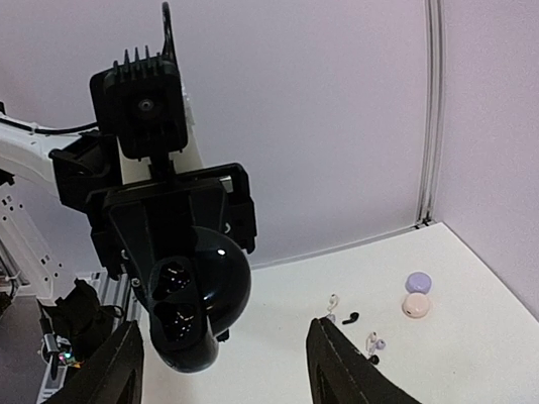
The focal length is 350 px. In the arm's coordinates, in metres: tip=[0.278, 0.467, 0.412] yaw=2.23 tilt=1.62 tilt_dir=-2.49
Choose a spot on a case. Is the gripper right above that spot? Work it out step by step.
Case: at (196, 298)
Spot straight below the gripper: below the image
Gap right in the image ≈ -0.010 m
Gap up in the image ≈ 0.021 m
Image right, in the arm's axes = (cos(yaw), sin(yaw)) = (cos(2.23), sin(2.23)) = (-0.612, 0.790)
Image up, in the arm's axes = (-sin(yaw), cos(yaw)) = (-0.790, -0.612)
Move = gap right × image right + gap up × image up = -0.010 × (-0.612, 0.790) + 0.021 × (-0.790, -0.612) = (-0.010, -0.021) m
Goal = tip + move = (0.278, 0.467) + (-0.010, -0.021) = (0.268, 0.446) m
Distance to move = √((-0.010)² + (-0.021)²) = 0.023 m
Lined up (within 0.02 m)? 0.023 ≥ 0.02, so no
